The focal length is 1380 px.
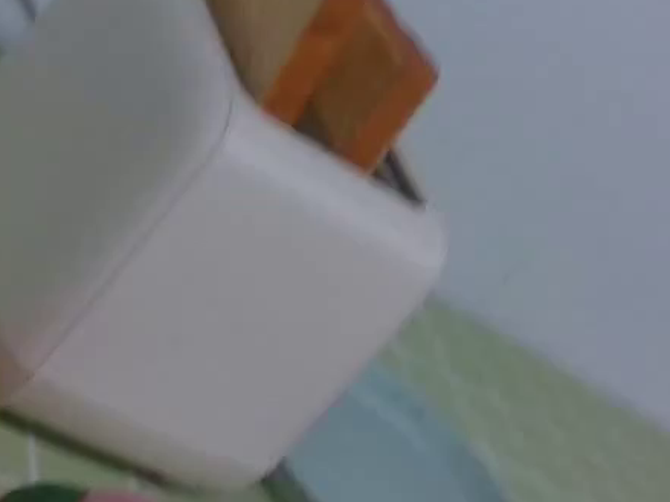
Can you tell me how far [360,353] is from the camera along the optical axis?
52.0 centimetres

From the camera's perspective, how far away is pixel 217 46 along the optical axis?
0.499 m

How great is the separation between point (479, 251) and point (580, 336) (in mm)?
126

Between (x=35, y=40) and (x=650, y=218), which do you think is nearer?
(x=35, y=40)

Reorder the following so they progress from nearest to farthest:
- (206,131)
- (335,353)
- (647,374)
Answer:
(206,131) < (335,353) < (647,374)

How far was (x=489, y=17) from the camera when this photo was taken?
0.877 m

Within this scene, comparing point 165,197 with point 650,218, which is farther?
point 650,218

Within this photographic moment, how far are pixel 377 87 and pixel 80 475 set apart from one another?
0.607 ft

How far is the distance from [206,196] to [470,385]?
0.466 meters

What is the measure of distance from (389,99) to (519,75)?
16.69 inches

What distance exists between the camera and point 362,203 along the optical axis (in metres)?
0.485

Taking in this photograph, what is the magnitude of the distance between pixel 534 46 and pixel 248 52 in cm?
42.0

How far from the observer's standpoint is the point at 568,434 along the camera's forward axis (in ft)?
3.141

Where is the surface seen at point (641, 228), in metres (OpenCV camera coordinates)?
(0.221, -0.017, 1.008)

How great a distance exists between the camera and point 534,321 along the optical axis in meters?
1.037

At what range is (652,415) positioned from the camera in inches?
43.79

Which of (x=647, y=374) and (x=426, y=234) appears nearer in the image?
(x=426, y=234)

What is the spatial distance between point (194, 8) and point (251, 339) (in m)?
0.128

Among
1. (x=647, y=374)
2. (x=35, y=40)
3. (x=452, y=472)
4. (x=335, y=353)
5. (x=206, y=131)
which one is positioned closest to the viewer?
(x=206, y=131)

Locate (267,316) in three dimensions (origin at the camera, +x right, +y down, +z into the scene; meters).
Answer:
(-0.024, 0.024, 0.499)

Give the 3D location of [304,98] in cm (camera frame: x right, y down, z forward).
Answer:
(-1.1, -5.6, 50.0)

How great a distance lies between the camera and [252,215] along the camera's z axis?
0.472 m

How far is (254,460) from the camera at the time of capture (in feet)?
1.772
